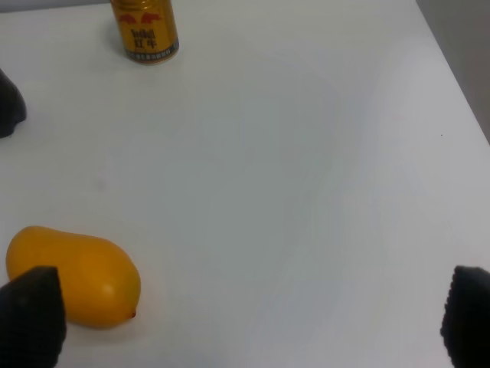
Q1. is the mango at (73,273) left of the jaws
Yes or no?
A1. Yes.

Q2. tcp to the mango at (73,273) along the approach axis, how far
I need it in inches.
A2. 7.7 inches.

